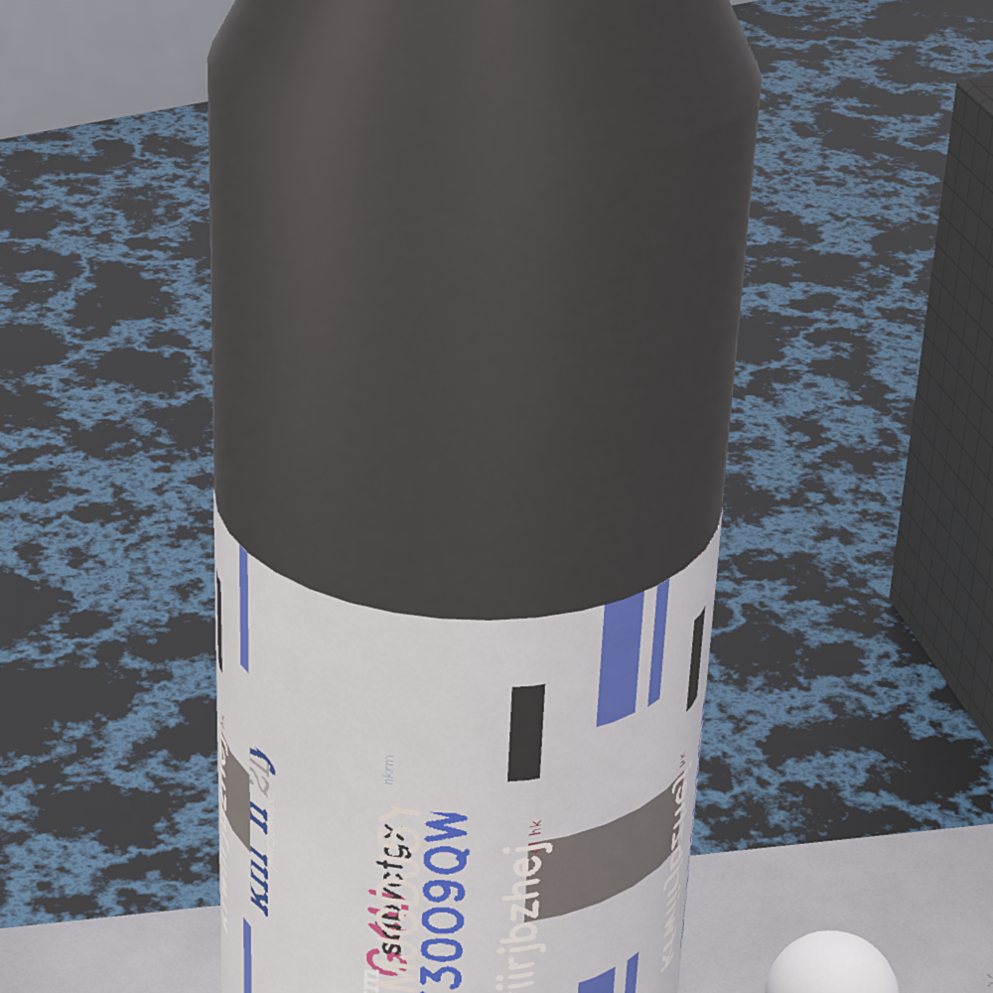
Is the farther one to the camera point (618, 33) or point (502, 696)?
point (502, 696)

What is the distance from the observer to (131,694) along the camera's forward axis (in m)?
2.106

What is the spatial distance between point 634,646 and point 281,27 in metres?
0.116

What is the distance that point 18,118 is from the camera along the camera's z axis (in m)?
3.209

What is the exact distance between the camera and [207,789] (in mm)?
1991

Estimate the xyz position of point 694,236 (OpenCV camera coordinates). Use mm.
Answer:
(30, -40, 389)

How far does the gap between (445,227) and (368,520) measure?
5.2 centimetres

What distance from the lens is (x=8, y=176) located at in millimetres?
3099

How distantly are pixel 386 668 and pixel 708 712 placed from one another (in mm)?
1723

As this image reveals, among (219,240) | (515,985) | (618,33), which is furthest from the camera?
(515,985)

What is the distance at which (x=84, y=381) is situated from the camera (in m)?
2.613

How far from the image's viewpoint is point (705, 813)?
1.989 metres

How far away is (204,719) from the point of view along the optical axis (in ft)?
6.817

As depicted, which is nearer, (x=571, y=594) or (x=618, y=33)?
(x=618, y=33)

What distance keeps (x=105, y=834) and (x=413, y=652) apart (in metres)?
1.571

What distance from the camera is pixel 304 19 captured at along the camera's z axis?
377 mm

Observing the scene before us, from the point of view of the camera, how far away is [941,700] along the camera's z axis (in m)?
2.146

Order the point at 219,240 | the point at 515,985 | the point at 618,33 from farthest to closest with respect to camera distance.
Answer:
the point at 515,985
the point at 219,240
the point at 618,33

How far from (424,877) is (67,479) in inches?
80.34

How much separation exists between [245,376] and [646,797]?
102mm

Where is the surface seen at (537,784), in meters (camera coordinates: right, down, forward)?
(0.007, 0.048, 0.421)

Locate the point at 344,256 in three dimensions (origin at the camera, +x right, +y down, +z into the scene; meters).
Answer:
(-0.023, -0.036, 0.380)
